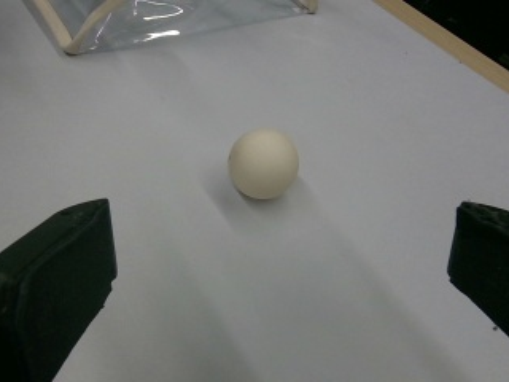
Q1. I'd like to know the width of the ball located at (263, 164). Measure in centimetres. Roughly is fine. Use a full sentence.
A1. A grasp on the ball located at (263, 164) requires a jaw opening of about 4 centimetres.

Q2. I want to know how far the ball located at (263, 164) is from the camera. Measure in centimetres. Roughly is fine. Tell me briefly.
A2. The depth of the ball located at (263, 164) is 18 centimetres.

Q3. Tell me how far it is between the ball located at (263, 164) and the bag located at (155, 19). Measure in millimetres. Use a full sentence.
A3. The distance of the ball located at (263, 164) from the bag located at (155, 19) is about 205 millimetres.

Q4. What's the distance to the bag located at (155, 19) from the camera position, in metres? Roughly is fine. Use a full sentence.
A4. The bag located at (155, 19) lies at roughly 0.30 metres from the camera.

